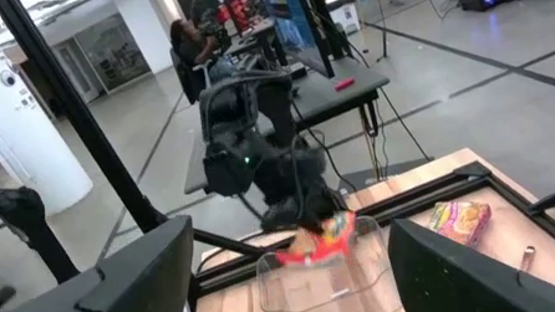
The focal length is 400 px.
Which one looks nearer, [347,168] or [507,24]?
[347,168]

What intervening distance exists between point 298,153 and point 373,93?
83.3 centimetres

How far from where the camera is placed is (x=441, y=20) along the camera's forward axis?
16.628 feet

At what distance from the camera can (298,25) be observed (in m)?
1.26

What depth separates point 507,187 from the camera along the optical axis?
875mm

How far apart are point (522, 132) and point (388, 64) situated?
6.904ft

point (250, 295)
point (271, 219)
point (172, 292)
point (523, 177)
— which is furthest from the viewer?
point (523, 177)

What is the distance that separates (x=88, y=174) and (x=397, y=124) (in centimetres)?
351.0

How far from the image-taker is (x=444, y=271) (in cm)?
8.1

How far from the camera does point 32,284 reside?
311.1 cm

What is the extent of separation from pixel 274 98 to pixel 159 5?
17.188 feet

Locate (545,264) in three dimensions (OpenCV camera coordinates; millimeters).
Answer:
(452, 183, 700)

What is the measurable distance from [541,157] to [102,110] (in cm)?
511.5

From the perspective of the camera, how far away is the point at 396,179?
3.517 ft

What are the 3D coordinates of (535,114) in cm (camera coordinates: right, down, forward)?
(162.9, -25.9, 264.3)

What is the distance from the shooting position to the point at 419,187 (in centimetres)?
98.7

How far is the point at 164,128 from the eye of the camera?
5.09 m

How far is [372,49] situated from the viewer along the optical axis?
5122 mm

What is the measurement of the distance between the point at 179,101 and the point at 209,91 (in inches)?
204.76

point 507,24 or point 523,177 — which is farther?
point 507,24

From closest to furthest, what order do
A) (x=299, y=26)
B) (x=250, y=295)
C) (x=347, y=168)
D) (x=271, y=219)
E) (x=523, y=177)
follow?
(x=271, y=219) < (x=250, y=295) < (x=299, y=26) < (x=523, y=177) < (x=347, y=168)

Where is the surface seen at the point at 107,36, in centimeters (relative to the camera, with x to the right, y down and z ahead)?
(-228.2, -160.3, 533.0)

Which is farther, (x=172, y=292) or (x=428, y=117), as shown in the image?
(x=428, y=117)
